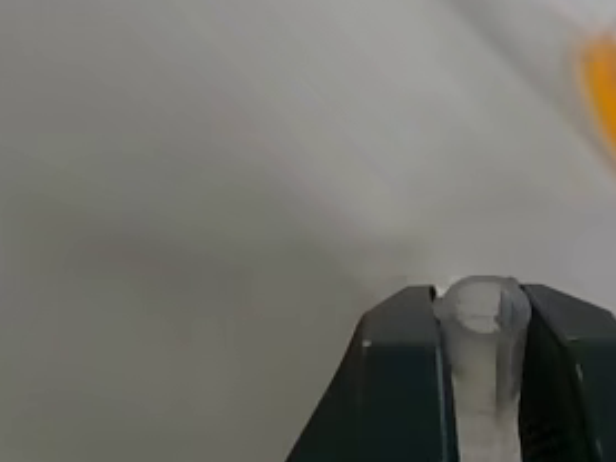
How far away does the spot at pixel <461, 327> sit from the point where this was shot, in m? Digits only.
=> 0.086
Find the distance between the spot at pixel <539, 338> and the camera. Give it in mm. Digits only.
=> 84
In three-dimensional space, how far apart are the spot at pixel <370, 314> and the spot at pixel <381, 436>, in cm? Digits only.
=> 2.4
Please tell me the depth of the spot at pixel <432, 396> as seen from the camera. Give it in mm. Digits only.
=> 70
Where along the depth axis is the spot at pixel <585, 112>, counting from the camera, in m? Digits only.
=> 0.322
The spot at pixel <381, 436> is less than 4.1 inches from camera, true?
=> yes
